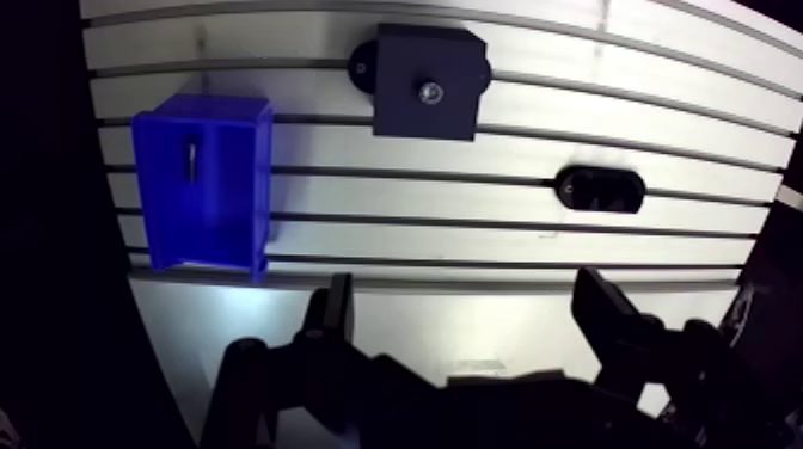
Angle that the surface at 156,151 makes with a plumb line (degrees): 5
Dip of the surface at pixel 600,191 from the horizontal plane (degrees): 68
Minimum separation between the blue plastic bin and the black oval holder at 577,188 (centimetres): 26.3
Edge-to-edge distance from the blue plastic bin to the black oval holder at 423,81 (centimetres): 6.7
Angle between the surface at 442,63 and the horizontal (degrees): 1
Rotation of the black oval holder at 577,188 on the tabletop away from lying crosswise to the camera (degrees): 4
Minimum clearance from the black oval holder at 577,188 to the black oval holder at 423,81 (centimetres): 12.9
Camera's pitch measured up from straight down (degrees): 31
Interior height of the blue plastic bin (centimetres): 7.2
